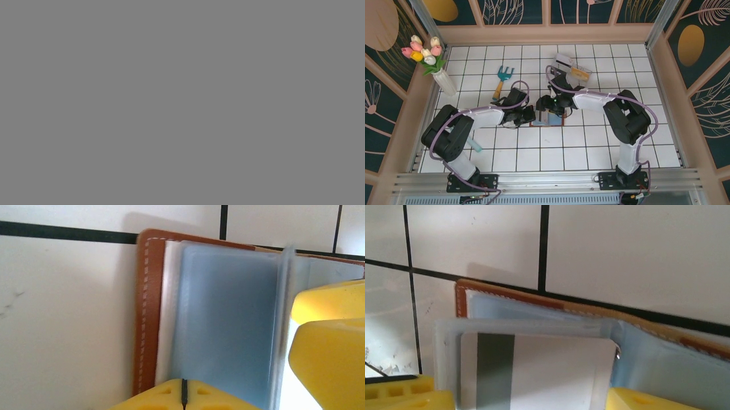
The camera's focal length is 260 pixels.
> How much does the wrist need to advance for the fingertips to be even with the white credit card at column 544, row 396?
0.2 in
